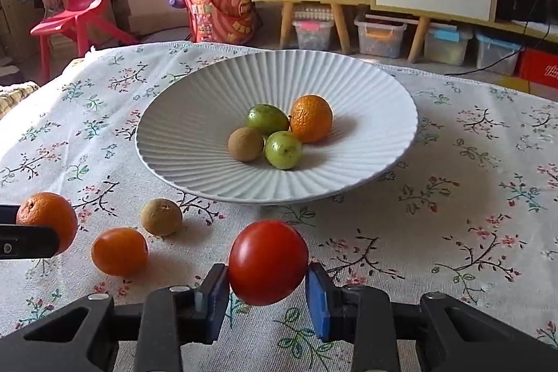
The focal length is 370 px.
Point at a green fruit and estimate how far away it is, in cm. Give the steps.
Pixel: (284, 149)
Edge pixels: (269, 136), (296, 164)
Size in the image = √((296 − 269)² + (164 − 136)²) = 39 px
Physical size ≈ 2.7 cm
Distance from the camera = focal length × physical size ÷ size in the image = 370 × 2.7 ÷ 39 = 25.6 cm
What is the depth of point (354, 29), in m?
1.13
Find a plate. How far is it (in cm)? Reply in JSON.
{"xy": [184, 131], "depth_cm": 28.2}
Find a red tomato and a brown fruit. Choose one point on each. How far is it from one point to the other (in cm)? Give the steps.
Red tomato: pixel (268, 264), depth ≈ 12.9 cm
Brown fruit: pixel (162, 219), depth ≈ 22.5 cm
Gap in the image plane ≈ 6.5 cm
Depth gap = 22.5 − 12.9 = 9.6 cm
Distance = √(gap in the image plane² + depth gap²) = √(6.5² + 9.6²) = 11.6 cm
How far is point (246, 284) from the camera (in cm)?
13.1
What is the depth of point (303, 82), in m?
0.33
